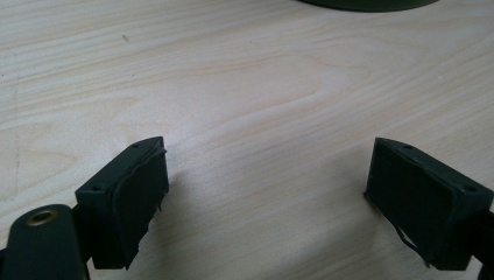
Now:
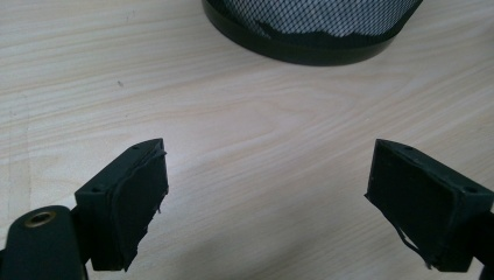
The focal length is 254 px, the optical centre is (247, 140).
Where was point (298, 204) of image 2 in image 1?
[354, 186]
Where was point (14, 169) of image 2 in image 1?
[0, 139]
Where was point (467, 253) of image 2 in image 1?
on the gripper
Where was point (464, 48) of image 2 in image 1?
out of view
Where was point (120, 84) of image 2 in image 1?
[125, 38]
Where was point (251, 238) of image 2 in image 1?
[292, 229]
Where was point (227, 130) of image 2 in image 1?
[257, 91]
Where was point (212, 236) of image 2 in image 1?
[242, 225]
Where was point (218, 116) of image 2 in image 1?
[245, 74]
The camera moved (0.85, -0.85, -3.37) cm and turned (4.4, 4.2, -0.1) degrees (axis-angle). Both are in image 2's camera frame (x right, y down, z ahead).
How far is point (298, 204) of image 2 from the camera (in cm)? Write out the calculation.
Match in image 1: (354, 186)
Lens distortion: small
With the camera's turn undone = (354, 186) rotated by (-4.4, -4.2, 0.1) degrees = (334, 205)
Parallax in x = 334 - 298 = 36 px
Pixels from centre = 334 - 247 = 87 px
Depth = (focal length * move right - pixels from centre * move ahead) / parallax = (254 * 0.85 - 87 * (-3.37)) / 36 = (215.9 - (-293.19)) / 36 = 509.09 / 36 = 14.1 cm
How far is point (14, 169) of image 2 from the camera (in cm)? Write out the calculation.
Match in image 1: (0, 139)
Lens distortion: small
With the camera's turn undone = (0, 139) rotated by (-4.4, -4.2, 0.1) degrees = (-40, 159)
Parallax in x = -40 - 14 = -54 px
Pixels from centre = -40 - 247 = -287 px
Depth = (focal length * move right - pixels from centre * move ahead) / parallax = (254 * 0.85 - (-287) * (-3.37)) / (-54) = (215.9 - 967.19) / (-54) = -751.29 / (-54) = 13.9 cm
